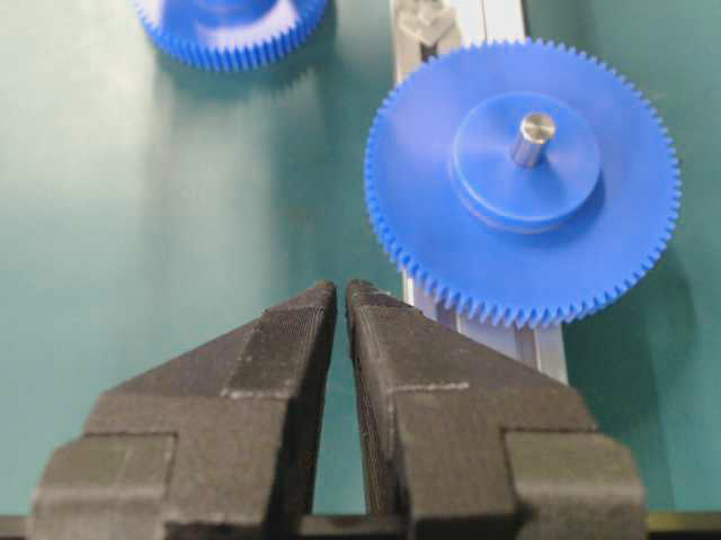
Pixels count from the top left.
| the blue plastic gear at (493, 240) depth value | 0.269 m. |
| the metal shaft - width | 0.010 m. |
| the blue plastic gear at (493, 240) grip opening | 0.119 m. |
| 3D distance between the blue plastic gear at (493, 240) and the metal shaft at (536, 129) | 0.042 m. |
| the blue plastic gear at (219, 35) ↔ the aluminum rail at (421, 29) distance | 0.097 m. |
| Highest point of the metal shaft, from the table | 0.081 m. |
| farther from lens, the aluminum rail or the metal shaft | The aluminum rail. |
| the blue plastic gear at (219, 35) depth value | 0.349 m. |
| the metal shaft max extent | 0.020 m. |
